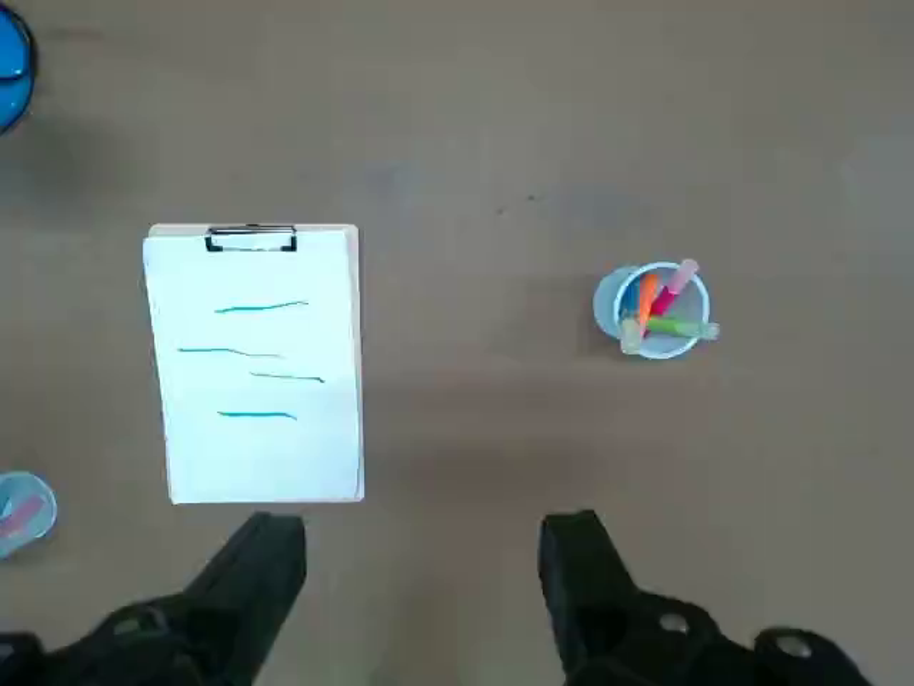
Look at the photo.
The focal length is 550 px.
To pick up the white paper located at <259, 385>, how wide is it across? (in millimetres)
218 mm

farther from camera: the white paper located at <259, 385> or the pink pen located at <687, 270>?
the white paper

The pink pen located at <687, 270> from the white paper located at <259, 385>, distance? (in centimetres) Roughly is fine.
46 cm

